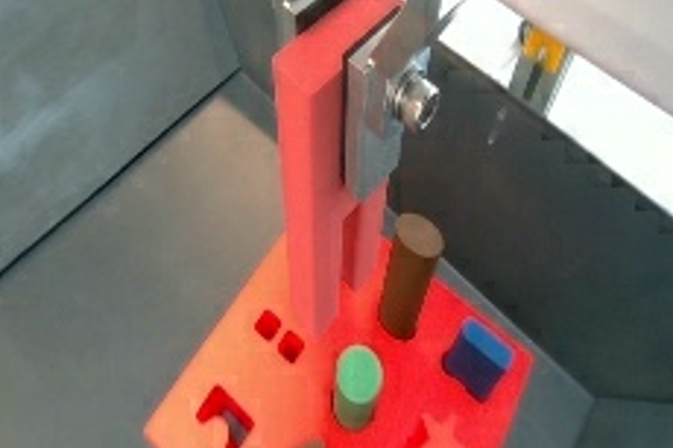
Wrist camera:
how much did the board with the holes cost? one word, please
unknown
Work out how far the red star @ (440, 446) is from the camera's viewpoint. Use a full sentence.
From the lens, the red star @ (440, 446) is about 30.6 cm away.
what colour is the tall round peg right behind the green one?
brown
Quick one: depth of the green peg @ (358, 385)? Use a full sentence.
In this image, the depth of the green peg @ (358, 385) is roughly 32.3 cm.
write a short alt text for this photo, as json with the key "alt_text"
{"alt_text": "a gripper holding a pinkish-red piece over a board with pegs and shaped holes, inside a grey bin"}
Would a 2 cm slot accommodate the green peg @ (358, 385) widthwise?
no
